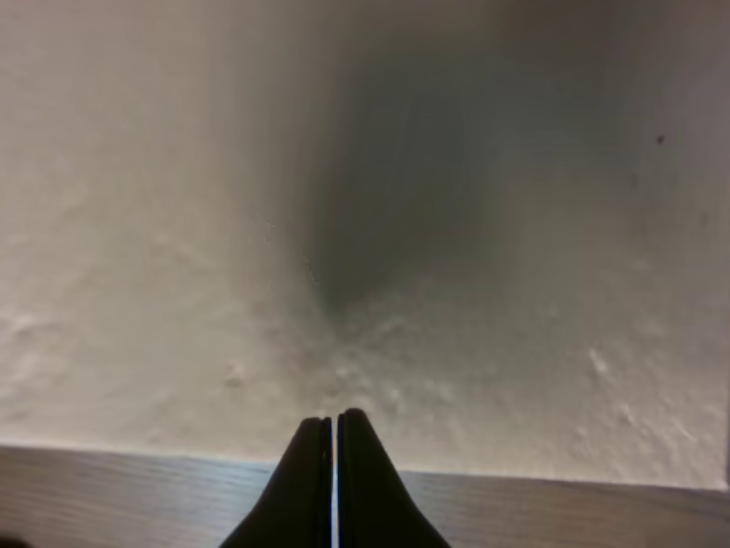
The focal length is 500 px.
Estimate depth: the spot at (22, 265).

The spot at (22, 265) has a depth from the camera of 13.2 cm.

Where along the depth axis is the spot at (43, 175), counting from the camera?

The distance between the lens and the spot at (43, 175) is 12.8 cm.

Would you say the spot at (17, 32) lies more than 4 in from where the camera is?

yes

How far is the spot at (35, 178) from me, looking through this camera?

Along the camera's viewing axis, the spot at (35, 178) is 12.8 cm out.

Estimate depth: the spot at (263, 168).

From where the picture was taken, the spot at (263, 168) is about 12.6 cm away.

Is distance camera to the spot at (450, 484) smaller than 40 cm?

yes

